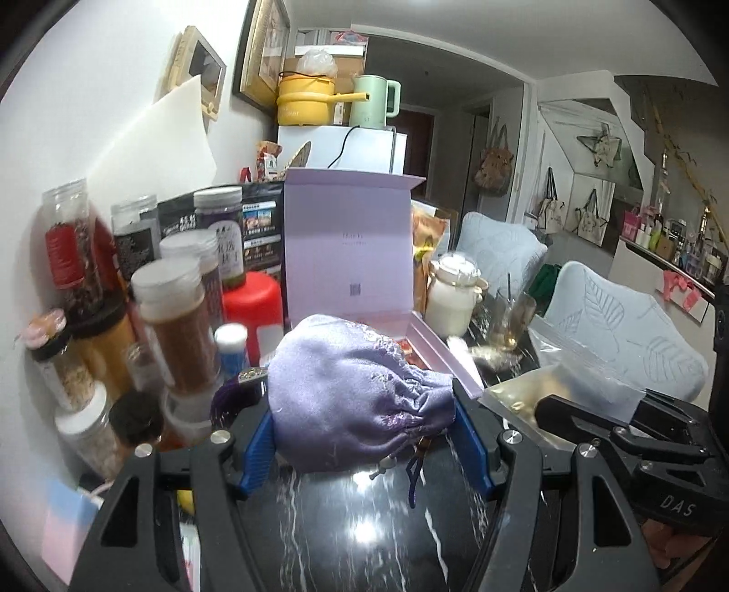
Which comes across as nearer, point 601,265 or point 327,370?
point 327,370

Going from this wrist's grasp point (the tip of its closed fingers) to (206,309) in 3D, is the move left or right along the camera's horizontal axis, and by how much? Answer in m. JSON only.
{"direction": "left", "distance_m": 0.127}

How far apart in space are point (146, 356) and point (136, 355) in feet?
0.038

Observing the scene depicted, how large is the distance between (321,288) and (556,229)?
224.6 cm

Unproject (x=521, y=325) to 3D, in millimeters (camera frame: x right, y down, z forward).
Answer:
(311, 34, 484)

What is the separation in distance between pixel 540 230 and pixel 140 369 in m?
2.354

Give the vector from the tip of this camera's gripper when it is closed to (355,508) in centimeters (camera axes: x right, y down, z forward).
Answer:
(-0.7, 17.6, 10.9)

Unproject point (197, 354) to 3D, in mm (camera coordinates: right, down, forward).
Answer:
(-131, 37, 193)

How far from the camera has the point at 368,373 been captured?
0.089 metres

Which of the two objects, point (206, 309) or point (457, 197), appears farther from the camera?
point (457, 197)

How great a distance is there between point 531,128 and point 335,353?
230.3 cm

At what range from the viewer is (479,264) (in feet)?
2.937

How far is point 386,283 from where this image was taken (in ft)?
1.581

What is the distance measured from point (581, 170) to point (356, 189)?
246.8 centimetres

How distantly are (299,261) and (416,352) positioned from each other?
255 mm

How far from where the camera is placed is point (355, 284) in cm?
46.3

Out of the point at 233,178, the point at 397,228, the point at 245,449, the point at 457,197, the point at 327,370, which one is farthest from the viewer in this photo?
the point at 457,197

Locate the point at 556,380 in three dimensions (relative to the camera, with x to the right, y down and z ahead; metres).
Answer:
(0.107, 0.040, 0.124)

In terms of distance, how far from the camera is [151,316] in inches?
6.32

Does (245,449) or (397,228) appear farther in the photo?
(397,228)

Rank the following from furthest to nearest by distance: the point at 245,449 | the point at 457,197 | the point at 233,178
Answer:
the point at 457,197
the point at 233,178
the point at 245,449

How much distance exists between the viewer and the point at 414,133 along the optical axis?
3348mm

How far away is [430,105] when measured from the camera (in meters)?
2.974

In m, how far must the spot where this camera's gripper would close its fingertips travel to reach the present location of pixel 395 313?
0.373

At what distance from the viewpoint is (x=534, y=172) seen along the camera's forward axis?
5.416 feet

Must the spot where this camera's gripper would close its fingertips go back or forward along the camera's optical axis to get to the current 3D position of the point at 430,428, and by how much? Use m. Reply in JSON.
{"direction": "back", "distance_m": 0.043}

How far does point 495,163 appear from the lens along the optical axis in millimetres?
1957
